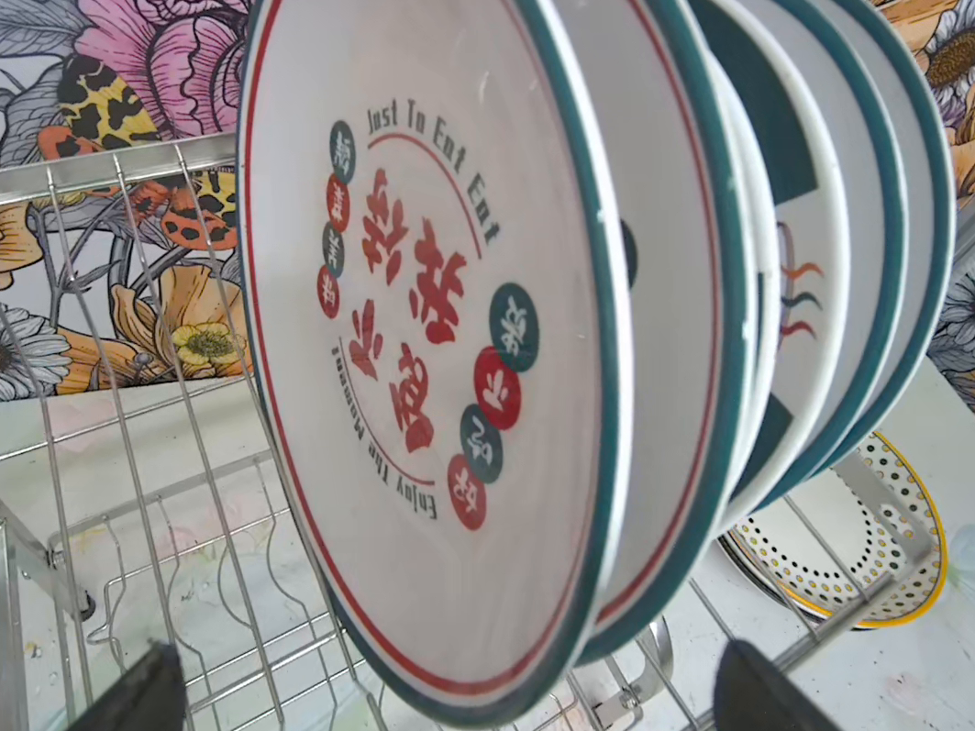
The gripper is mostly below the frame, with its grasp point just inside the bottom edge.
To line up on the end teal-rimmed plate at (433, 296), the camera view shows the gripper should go up.
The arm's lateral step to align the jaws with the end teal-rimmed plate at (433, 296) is 0.4 centimeters to the left.
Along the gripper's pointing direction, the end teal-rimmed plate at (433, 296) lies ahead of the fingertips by 8.8 centimeters.
